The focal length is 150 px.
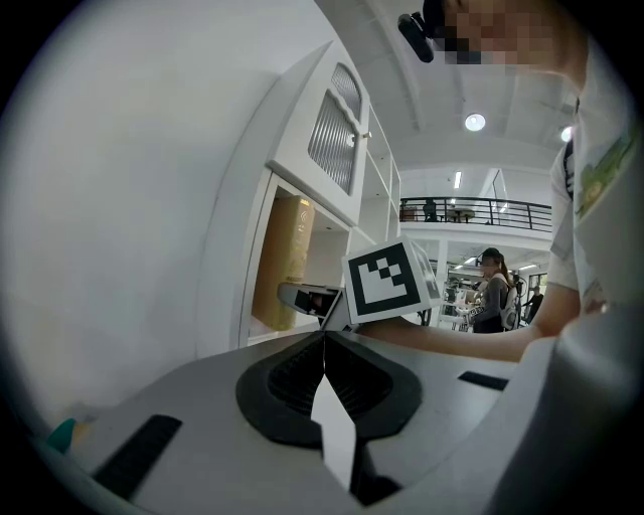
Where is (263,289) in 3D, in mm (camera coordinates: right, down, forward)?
(-99, 53, 239)

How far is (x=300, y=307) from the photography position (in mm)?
173

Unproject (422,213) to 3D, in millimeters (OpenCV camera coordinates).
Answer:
(2858, -1265, 3840)

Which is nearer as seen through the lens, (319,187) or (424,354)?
(424,354)

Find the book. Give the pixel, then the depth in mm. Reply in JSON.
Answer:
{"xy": [282, 262], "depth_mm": 231}

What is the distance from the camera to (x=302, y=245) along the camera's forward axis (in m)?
0.24

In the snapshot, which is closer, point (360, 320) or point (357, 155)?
point (360, 320)

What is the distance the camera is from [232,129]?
316 mm

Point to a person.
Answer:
(493, 291)

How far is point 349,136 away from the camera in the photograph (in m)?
0.37

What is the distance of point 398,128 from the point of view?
7.259 ft

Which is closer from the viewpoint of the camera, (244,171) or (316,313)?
(316,313)

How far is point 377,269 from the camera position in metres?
0.12

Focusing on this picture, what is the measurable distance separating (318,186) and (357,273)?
21.4 cm

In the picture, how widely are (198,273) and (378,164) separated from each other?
103.9 centimetres

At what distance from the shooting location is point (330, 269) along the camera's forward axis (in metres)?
0.44

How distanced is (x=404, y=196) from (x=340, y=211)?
4.52 m

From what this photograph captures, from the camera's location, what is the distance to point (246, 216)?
7.83 inches

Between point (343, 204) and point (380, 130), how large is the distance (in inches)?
26.62
